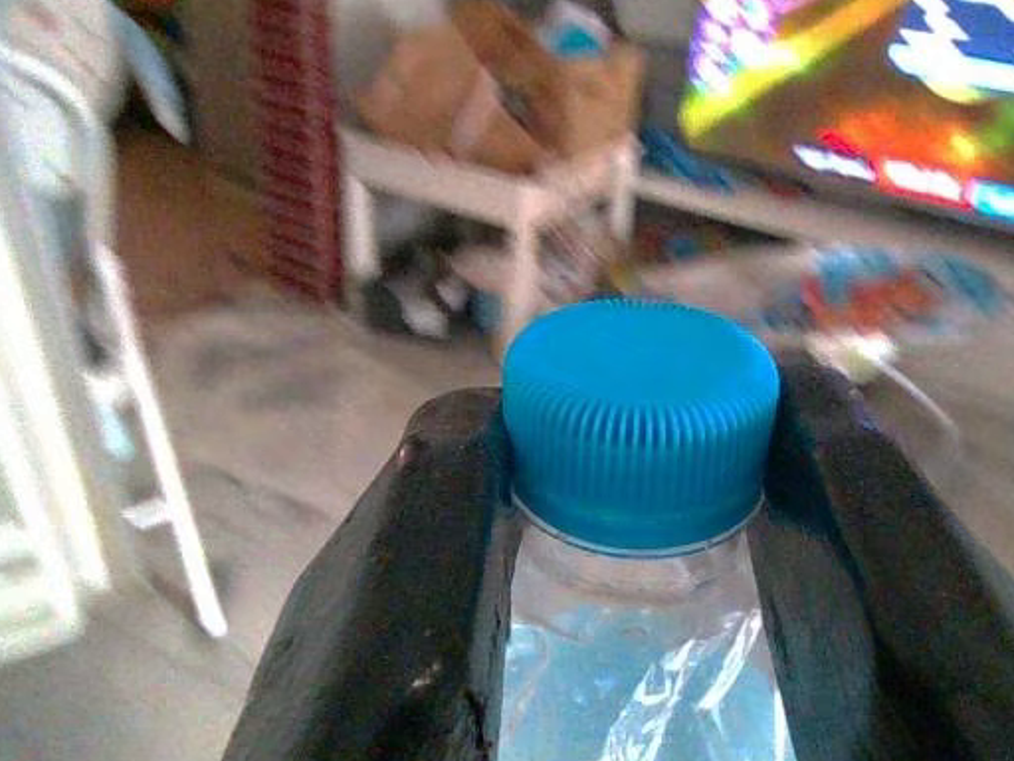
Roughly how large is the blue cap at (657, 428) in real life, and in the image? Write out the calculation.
True size ~ 2.7 cm
Edge pixels: (507, 428), (771, 428)
Size in pixels = 771 - 507 = 264 px
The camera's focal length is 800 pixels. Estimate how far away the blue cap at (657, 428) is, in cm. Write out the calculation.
Distance from the camera = focal length * true size / size in pixels = 800 * 2.7 / 264 = 8.2 cm
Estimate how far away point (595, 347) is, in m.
0.089
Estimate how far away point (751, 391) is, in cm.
8.1
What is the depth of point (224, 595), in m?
1.080
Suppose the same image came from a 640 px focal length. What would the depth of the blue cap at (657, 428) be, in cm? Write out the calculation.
Distance from the camera = focal length * true size / size in pixels = 640 * 2.7 / 264 = 6.5 cm
